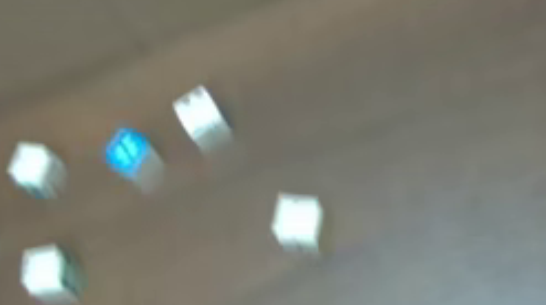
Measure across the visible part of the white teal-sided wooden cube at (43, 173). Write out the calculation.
Actual size ≈ 4.9 cm
Edge pixels: (12, 157), (63, 183)
Size in pixels = √((63 − 12)² + (183 − 157)²) = 57 px
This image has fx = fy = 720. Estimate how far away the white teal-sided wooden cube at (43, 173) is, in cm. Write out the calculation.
Depth = focal length × actual size / size in pixels = 720 × 4.9 / 57 = 61.9 cm
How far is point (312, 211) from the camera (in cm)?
50.6
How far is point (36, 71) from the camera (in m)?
0.67
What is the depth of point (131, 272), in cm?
57.0
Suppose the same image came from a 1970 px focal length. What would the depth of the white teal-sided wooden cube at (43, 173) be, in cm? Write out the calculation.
Depth = focal length × actual size / size in pixels = 1970 × 4.9 / 57 = 169.4 cm
